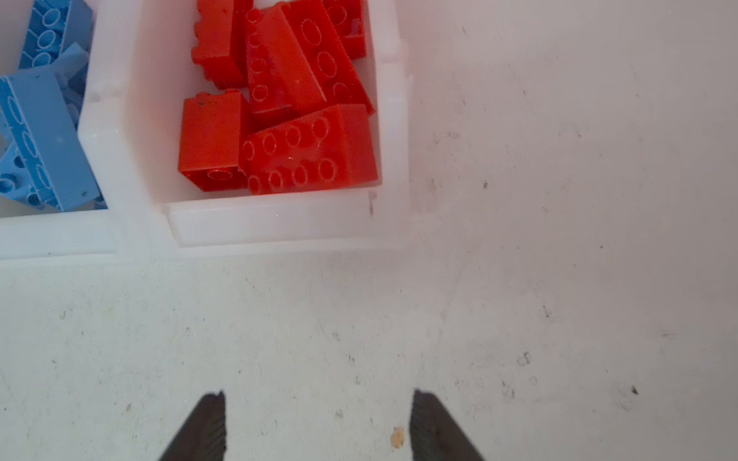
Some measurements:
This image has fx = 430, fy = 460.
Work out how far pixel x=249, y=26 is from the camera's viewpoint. 22.5 cm
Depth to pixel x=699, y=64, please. 22.7 cm
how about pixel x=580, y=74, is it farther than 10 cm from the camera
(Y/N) Y
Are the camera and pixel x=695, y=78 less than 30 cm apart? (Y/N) Y
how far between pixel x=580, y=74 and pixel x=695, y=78 5.1 cm
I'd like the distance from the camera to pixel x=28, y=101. 17.2 cm
